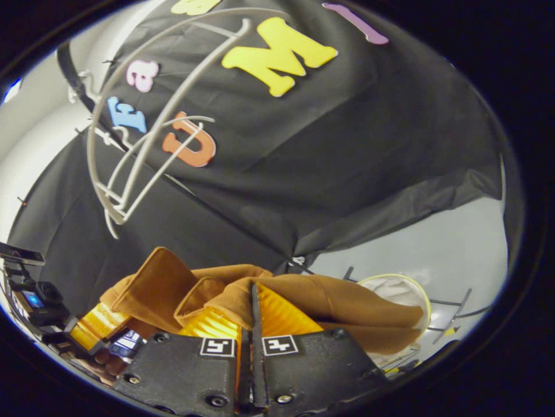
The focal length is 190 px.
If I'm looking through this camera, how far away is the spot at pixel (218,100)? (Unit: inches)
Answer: 23.6
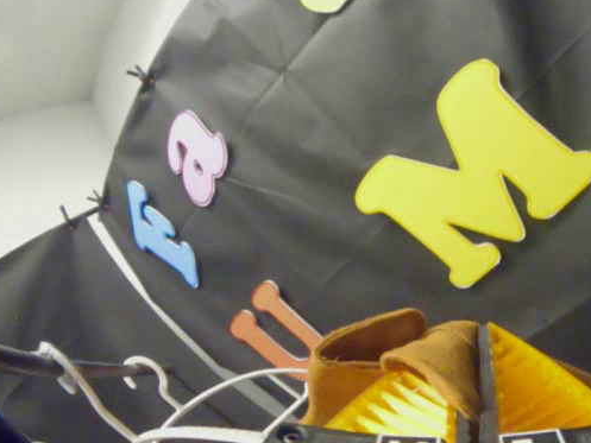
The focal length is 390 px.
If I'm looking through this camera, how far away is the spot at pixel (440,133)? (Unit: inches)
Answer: 22.5
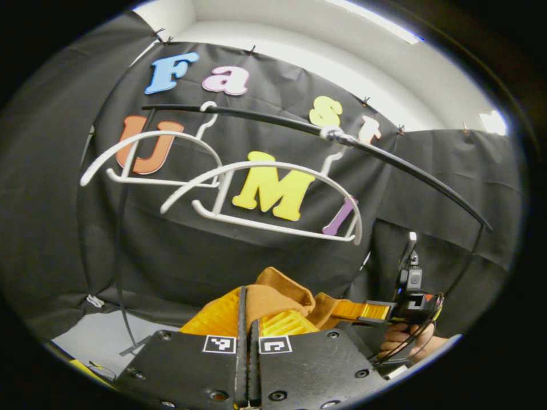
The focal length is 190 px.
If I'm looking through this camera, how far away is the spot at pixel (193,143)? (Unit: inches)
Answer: 26.1
